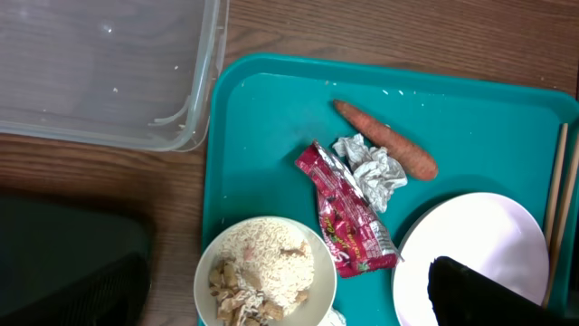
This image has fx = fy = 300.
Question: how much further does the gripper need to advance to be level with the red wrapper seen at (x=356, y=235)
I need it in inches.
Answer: Along the tool axis, the red wrapper seen at (x=356, y=235) sits beyond the tool tip by 5.7 inches.

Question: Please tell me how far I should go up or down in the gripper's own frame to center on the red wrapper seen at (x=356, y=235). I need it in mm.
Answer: For the arm to point straight at the red wrapper seen at (x=356, y=235), its up/down shift in the tool frame is 107 millimeters down.

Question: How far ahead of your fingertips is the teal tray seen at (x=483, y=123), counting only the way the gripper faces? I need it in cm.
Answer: Only counting the approach direction, the teal tray seen at (x=483, y=123) is forward of the fingertip plane by 24.1 centimeters.

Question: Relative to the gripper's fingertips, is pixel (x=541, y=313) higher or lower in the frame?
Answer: In the frame, pixel (x=541, y=313) appears lower than the gripper's fingertips.

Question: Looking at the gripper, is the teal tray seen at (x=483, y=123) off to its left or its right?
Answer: In this image, the teal tray seen at (x=483, y=123) sits on the gripper's right.

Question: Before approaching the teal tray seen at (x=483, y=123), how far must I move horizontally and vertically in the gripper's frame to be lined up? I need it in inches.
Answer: To center the teal tray seen at (x=483, y=123) on the tool axis, the gripper moves 8.5 inches to the right and 1.2 inches down.

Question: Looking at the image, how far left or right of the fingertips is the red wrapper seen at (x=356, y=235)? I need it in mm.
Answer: The lateral offset of the red wrapper seen at (x=356, y=235) from the gripper fingertips is 62 millimeters to the right.

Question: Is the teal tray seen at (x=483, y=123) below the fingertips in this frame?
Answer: No.

